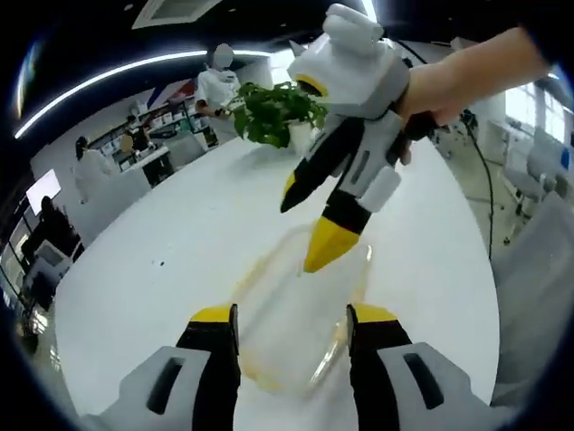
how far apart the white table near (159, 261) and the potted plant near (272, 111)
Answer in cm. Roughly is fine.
51 centimeters

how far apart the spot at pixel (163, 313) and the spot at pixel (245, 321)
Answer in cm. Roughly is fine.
15 centimeters

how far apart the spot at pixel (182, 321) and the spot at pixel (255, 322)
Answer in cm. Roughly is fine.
12 centimeters

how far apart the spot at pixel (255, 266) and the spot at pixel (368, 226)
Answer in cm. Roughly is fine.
20 centimeters

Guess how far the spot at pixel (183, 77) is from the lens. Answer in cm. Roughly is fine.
373 centimeters

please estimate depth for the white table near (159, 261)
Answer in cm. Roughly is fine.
34 centimeters

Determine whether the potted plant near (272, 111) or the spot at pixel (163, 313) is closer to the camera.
the spot at pixel (163, 313)

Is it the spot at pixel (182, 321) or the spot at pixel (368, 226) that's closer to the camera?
the spot at pixel (182, 321)

